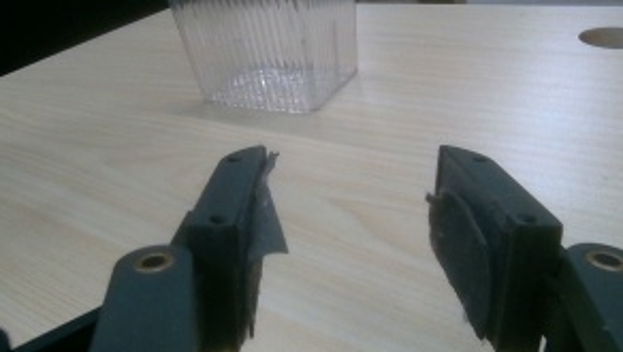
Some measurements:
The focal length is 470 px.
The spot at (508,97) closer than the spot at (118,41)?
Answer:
yes
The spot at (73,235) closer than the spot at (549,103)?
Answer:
yes
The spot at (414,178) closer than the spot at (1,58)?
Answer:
yes
